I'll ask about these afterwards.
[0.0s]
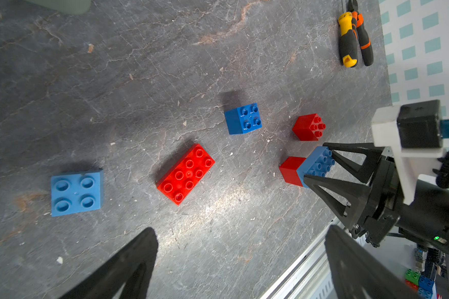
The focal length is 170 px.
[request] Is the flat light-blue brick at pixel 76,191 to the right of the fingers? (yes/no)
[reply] No.
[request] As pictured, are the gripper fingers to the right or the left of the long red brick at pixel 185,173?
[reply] right
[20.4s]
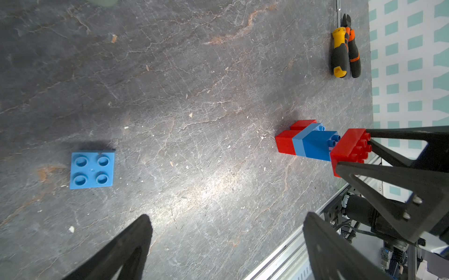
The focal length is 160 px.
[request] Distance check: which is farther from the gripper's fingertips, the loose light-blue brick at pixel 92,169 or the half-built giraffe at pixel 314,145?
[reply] half-built giraffe
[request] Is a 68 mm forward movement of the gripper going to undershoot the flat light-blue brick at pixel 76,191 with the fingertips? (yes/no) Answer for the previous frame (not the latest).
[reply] No.
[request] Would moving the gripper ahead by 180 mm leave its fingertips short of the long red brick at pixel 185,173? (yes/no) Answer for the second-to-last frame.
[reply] No.
